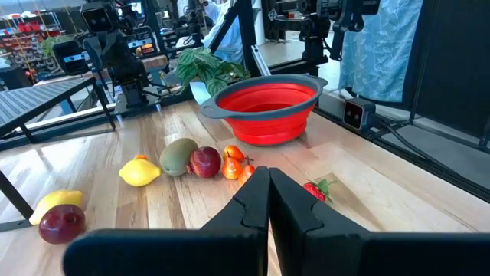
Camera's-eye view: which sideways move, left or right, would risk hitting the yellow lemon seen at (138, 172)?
left

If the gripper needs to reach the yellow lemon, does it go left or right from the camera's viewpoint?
left

